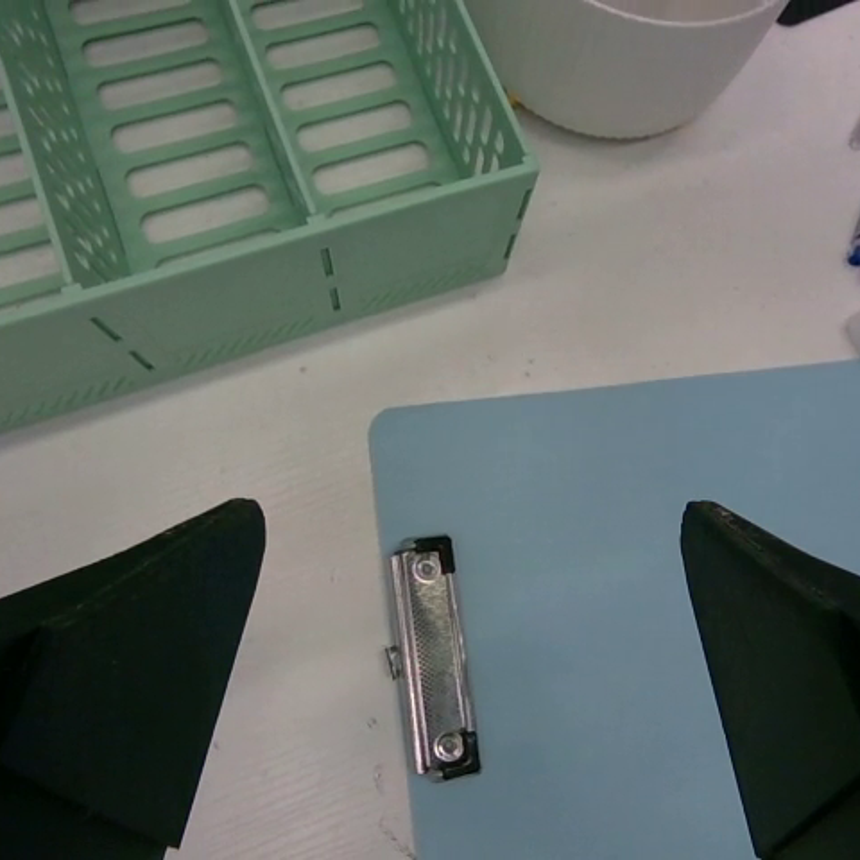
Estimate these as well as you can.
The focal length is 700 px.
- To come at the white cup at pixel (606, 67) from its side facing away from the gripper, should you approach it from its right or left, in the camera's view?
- right
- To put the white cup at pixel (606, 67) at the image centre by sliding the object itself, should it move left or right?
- left
